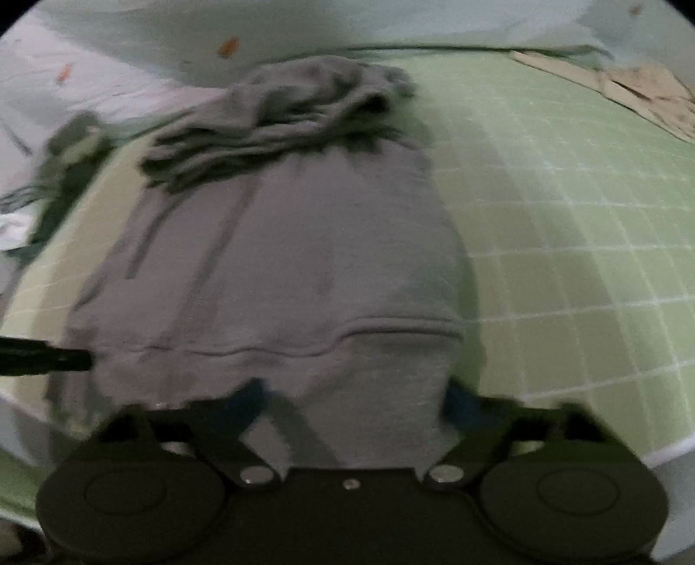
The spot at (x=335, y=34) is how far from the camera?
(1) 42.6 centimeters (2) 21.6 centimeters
1

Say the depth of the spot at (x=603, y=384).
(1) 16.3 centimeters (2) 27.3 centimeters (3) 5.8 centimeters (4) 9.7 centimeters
1

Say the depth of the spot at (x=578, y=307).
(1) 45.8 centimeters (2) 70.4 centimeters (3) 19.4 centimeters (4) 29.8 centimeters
3

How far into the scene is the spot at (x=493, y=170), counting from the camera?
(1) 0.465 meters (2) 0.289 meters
2

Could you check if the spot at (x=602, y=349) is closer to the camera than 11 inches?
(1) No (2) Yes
2

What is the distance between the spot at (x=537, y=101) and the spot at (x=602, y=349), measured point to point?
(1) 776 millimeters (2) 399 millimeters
2

